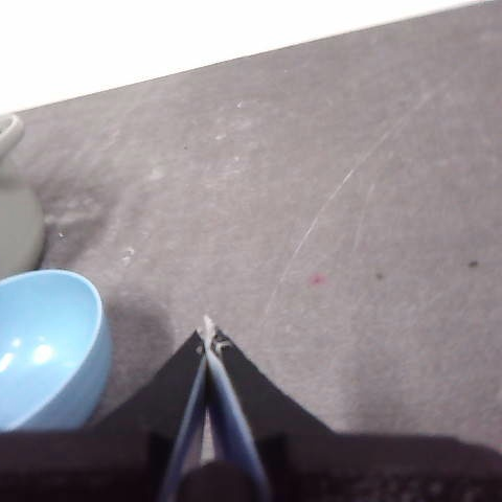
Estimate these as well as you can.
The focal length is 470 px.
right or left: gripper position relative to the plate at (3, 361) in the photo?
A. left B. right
B.
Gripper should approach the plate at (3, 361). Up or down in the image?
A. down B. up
A.
